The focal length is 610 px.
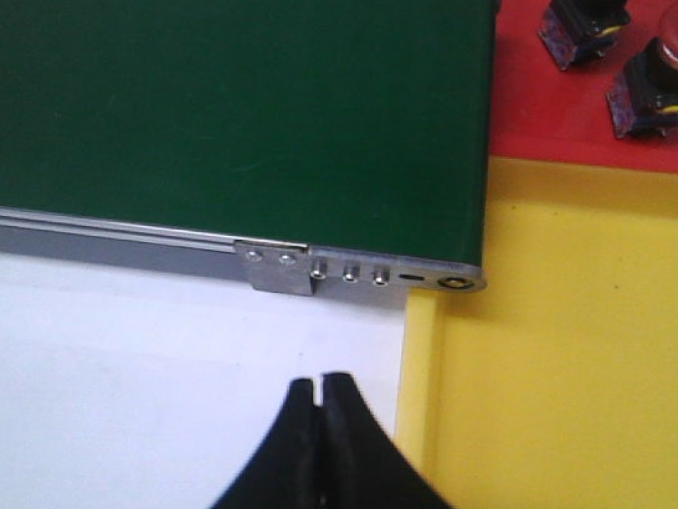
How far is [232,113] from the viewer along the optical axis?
294mm

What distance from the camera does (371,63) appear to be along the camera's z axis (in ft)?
0.994

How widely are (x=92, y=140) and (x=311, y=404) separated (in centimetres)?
23.3

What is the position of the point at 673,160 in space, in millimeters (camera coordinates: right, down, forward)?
(172, -48, 326)

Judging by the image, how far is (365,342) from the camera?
327 millimetres

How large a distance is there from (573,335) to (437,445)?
0.091 meters

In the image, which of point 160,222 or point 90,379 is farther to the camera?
point 90,379

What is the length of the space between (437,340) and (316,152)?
110mm

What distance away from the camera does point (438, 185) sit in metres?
0.280

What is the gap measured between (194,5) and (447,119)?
0.469ft

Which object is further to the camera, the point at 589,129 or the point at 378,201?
the point at 589,129

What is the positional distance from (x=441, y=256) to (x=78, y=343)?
0.199 meters

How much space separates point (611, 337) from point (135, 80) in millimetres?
274

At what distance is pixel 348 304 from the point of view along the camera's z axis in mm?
334

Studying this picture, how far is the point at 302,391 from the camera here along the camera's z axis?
0.347ft

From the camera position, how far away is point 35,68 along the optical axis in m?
0.301

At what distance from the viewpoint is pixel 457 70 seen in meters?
0.301

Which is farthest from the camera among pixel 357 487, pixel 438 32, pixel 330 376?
pixel 438 32

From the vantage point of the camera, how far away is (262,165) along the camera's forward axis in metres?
0.284

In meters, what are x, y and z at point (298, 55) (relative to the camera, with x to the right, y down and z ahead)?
(-0.020, -0.099, 0.305)

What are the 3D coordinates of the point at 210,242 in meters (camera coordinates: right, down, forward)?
(-0.059, -0.005, 0.278)

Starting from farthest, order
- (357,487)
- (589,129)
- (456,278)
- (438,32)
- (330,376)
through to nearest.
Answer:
(589,129)
(438,32)
(456,278)
(330,376)
(357,487)

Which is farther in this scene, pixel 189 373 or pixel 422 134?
pixel 189 373
